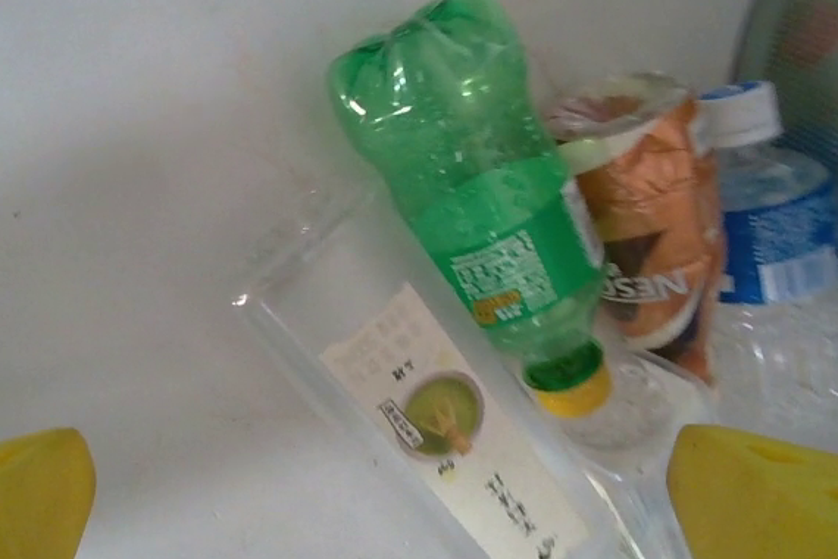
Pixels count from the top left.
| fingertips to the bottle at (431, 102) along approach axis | 3.9 in |
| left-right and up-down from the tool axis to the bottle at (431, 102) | 0.6 in right / 1.4 in up |
